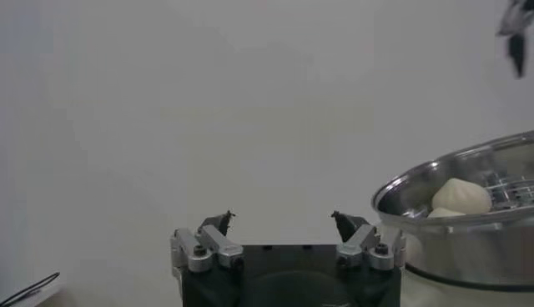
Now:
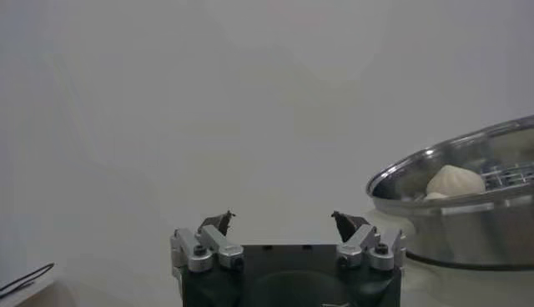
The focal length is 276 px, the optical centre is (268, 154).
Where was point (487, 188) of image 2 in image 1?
[493, 202]
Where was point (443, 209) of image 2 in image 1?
[450, 228]
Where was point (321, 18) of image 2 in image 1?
[326, 30]
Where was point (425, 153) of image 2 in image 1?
[431, 164]
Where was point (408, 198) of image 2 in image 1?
[413, 211]
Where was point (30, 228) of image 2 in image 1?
[37, 236]
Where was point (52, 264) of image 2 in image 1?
[57, 273]
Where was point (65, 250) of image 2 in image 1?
[71, 258]
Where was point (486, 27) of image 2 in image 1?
[491, 37]
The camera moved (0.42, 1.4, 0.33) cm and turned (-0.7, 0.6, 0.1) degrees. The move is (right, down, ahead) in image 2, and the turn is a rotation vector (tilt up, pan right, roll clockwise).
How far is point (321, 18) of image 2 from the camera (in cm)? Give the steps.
Match in image 1: (326, 30)
Lens distortion: small
With the camera's turn undone = (326, 30) rotated by (0.7, -0.6, -0.1) degrees = (323, 26)
Shift in y = 26 - 18 = 8 px, too small to triangulate
Depth by eye ~ 59.2 cm
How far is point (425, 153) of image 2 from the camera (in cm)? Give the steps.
Match in image 1: (431, 164)
Lens distortion: small
With the camera's turn undone = (431, 164) rotated by (0.7, -0.6, -0.1) degrees = (427, 160)
Shift in y = 160 - 153 = 7 px, too small to triangulate
Depth by eye ~ 46.1 cm
